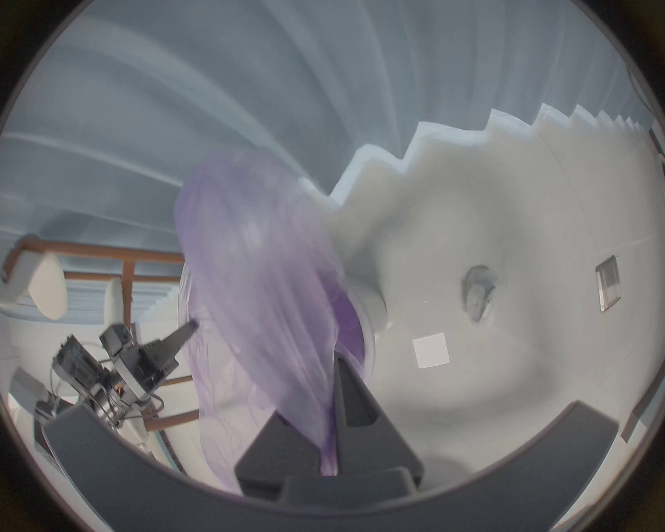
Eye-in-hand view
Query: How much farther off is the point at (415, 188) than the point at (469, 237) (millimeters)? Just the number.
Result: 61
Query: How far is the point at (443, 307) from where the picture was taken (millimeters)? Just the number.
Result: 346
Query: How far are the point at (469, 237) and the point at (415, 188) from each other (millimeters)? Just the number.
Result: 170
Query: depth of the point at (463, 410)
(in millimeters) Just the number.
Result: 287
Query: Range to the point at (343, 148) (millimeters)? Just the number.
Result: 388
